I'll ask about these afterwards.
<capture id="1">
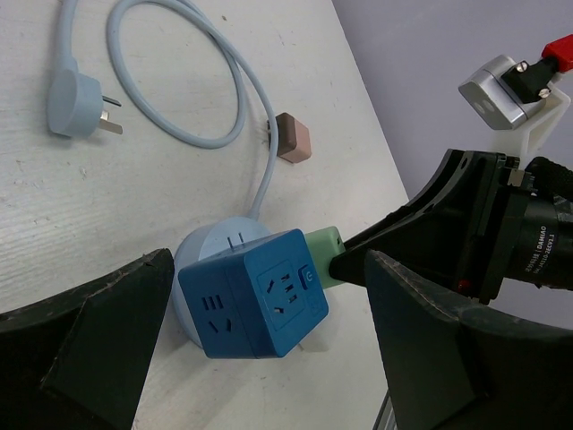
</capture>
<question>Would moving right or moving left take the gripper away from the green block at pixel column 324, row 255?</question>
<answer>Left</answer>
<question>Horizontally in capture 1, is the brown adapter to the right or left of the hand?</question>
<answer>Right</answer>
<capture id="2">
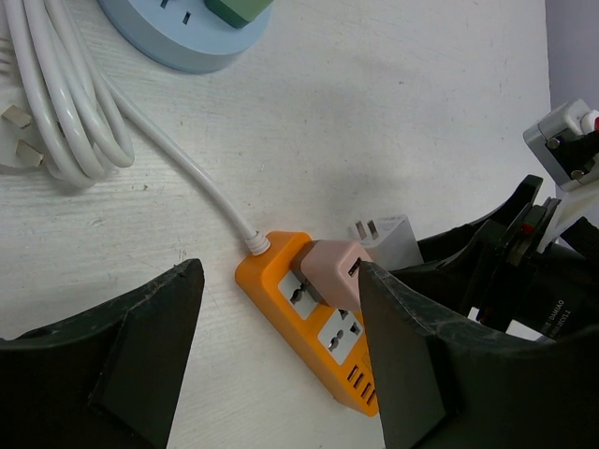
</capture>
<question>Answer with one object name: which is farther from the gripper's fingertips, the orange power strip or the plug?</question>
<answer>The orange power strip</answer>
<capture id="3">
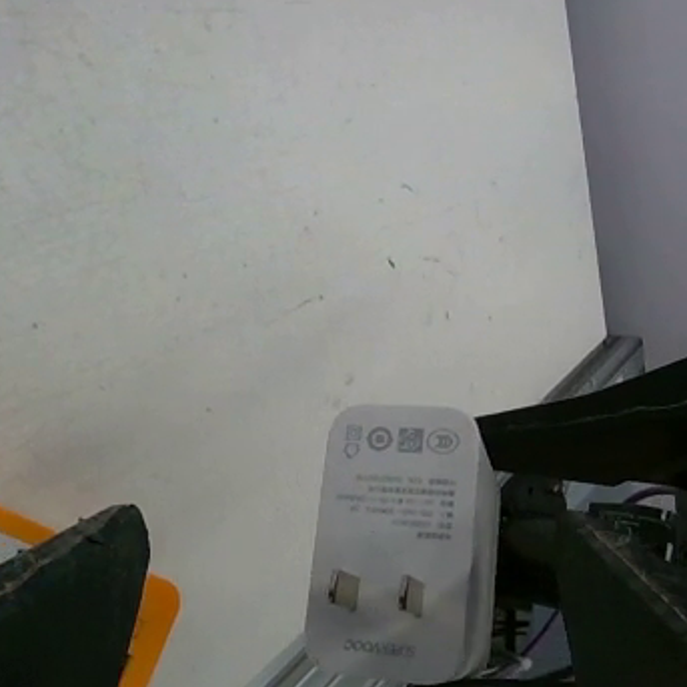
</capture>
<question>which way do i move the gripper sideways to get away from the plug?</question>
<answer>Left</answer>
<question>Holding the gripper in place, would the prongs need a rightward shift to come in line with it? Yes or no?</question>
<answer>No</answer>
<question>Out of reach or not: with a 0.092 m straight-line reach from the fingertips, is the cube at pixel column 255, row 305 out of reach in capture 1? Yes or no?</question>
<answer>No</answer>
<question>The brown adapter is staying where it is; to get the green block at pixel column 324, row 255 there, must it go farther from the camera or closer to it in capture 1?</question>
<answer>Farther</answer>
